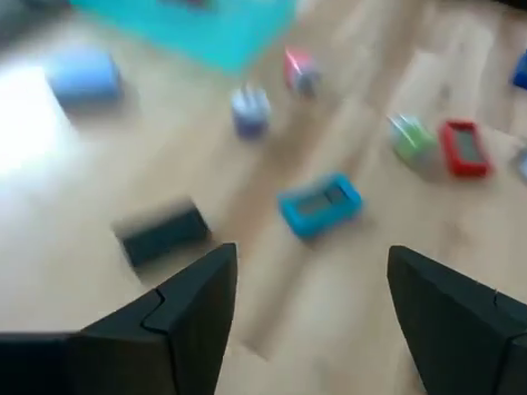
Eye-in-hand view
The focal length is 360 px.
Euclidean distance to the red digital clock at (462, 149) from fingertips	35 cm
